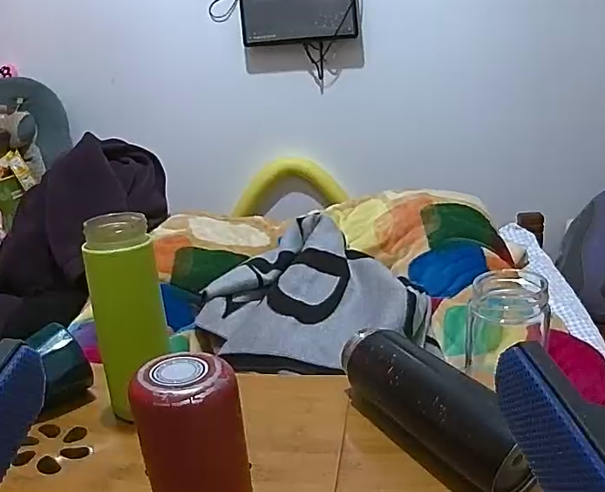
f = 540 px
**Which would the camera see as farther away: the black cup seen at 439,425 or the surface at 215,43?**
surface at 215,43

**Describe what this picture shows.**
Several bottles, a clear jar and a dark cup are on a wooden table between two blue gripper fingers, with a bed covered in a multicoloured quilt behind them.

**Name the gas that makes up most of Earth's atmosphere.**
Nitrogen

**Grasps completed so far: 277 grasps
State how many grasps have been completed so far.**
277 grasps

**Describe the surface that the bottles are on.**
They are on a light brown wooden tabletop with some cut-out holes in it.

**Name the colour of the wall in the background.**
The wall is a pale bluish white.

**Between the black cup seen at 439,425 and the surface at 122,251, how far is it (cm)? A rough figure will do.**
27

